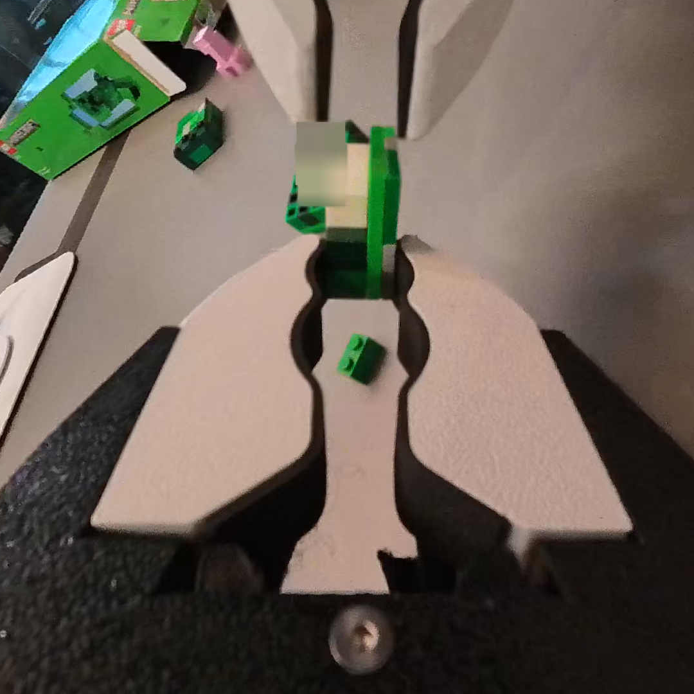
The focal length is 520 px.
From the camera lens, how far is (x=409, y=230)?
20.7 cm

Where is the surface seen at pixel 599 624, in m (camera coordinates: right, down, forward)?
(0.025, 0.026, 0.055)

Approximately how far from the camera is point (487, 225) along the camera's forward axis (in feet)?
0.600

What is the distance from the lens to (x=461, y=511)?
0.232 ft

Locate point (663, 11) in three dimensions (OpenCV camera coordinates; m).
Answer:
(0.114, -0.121, 0.168)

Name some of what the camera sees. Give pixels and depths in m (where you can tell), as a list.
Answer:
- green Lego box [99,102]: 0.475 m
- green-and-white brick assembly [359,189]
- grey tabletop [673,62]: 0.159 m

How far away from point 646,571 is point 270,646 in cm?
4.2

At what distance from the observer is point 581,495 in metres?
0.070

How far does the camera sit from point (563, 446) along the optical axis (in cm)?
7.5

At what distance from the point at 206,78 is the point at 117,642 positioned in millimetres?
473

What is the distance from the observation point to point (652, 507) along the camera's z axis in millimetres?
68

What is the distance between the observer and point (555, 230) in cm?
16.5

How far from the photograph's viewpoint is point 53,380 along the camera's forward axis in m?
0.365
